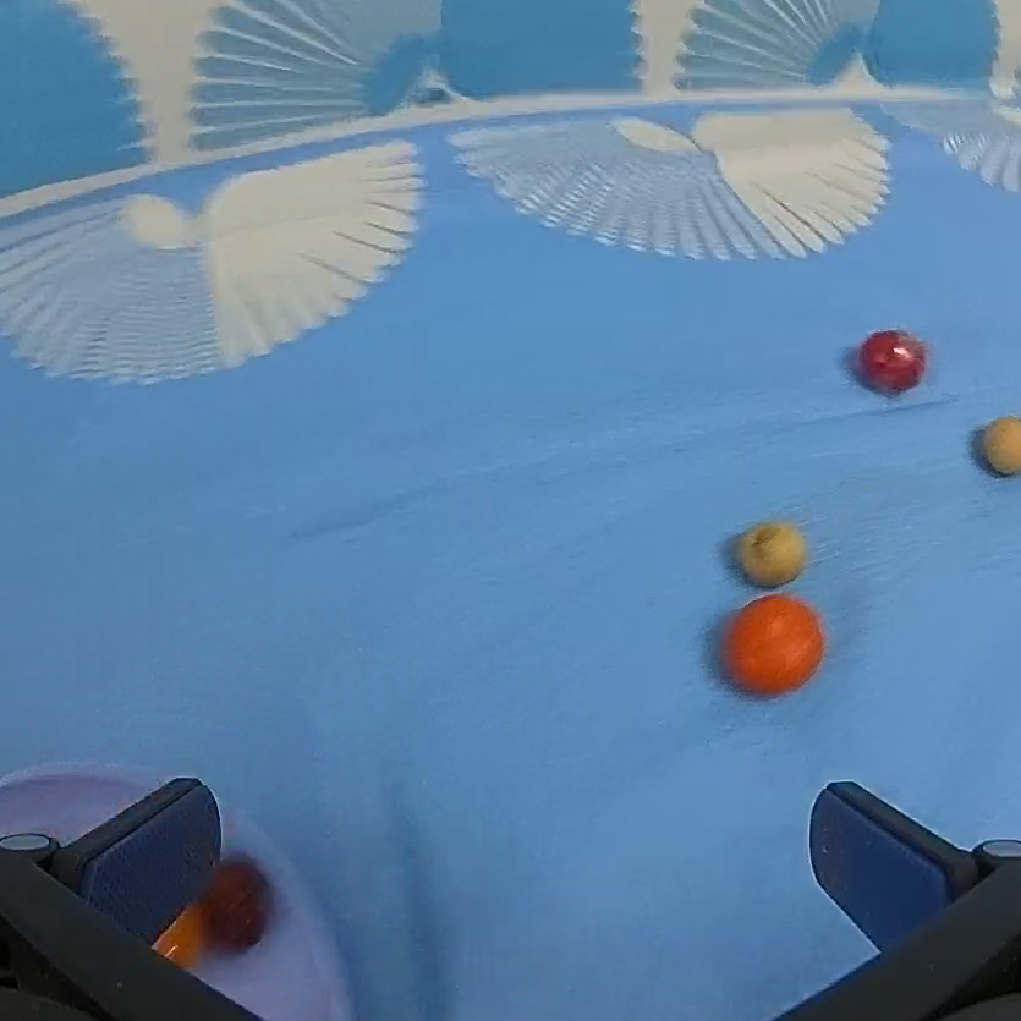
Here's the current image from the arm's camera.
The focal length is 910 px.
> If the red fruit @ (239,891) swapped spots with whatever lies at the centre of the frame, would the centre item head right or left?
Left.
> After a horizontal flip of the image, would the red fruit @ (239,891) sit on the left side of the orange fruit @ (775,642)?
No.
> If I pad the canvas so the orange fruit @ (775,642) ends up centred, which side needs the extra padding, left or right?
Right.
